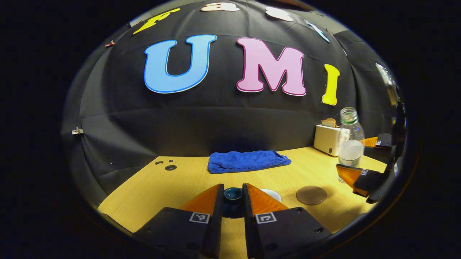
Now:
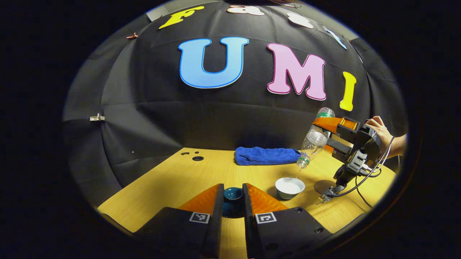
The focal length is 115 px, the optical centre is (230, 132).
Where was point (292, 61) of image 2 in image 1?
[265, 55]
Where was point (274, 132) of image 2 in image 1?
[249, 134]
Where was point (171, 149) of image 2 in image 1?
[146, 159]
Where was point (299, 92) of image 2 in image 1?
[274, 88]
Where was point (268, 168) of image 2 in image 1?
[244, 175]
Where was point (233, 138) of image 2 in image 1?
[208, 143]
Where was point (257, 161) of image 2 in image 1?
[231, 168]
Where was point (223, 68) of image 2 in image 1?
[187, 69]
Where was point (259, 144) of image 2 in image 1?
[235, 148]
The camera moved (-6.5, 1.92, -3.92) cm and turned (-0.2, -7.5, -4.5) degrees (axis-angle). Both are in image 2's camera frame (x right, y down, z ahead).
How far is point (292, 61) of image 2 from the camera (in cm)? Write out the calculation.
Match in image 1: (265, 55)
Lens distortion: too large to triangulate
Depth ≈ 39.8 cm
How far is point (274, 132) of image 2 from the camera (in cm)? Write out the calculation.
Match in image 1: (249, 134)
Lens distortion: small
Corrected for the turn = (249, 134) rotated by (0.2, 7.5, 4.5) degrees = (265, 136)
Disparity in x = 265 − 274 = -9 px, too small to triangulate
Depth ≈ 55.6 cm
